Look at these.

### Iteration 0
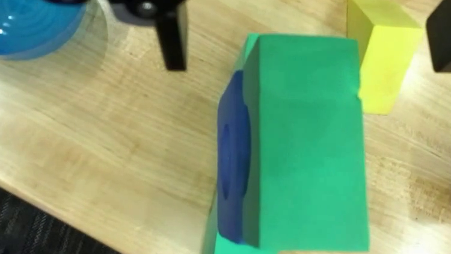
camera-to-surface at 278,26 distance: 36.5 centimetres
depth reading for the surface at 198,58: 35.1 centimetres

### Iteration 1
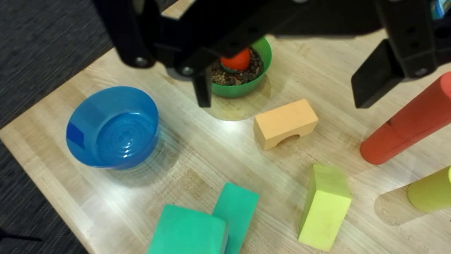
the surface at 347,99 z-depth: 43.4 centimetres
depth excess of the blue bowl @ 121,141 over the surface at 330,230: 9.4 centimetres

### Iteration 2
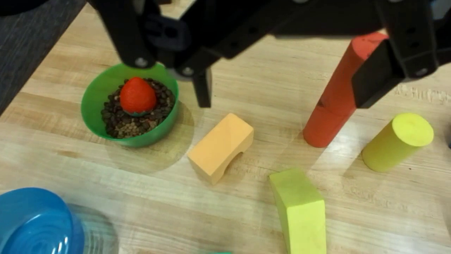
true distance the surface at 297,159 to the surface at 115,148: 23.8 centimetres
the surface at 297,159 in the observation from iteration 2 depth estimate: 33.2 centimetres
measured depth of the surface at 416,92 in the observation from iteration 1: 43.1 centimetres
